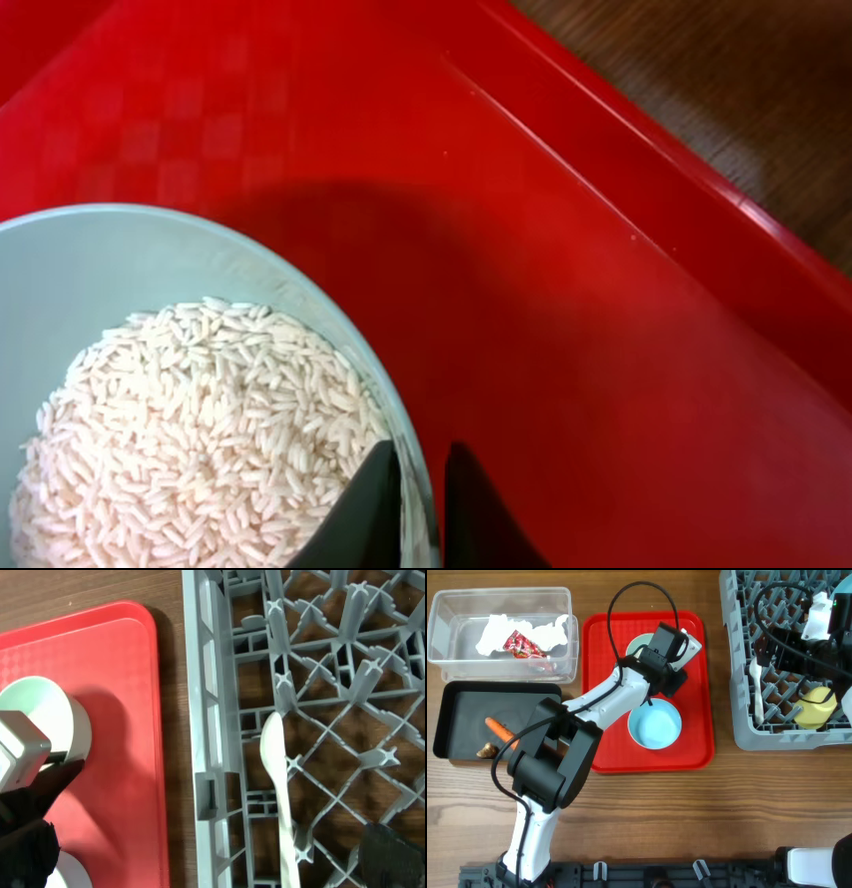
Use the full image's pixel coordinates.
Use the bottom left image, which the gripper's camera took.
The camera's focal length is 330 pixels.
<question>Tell the distance of the fingers tips to the white spoon at 282,797.
[A] 58 cm
[B] 111 cm
[C] 30 cm
[D] 16 cm</question>
<answer>D</answer>
<question>How should the TCP move, along its own three axes, to reach the grey rack at 202,670 (centimetres)?</question>
<answer>0 cm left, 1 cm up and 14 cm forward</answer>
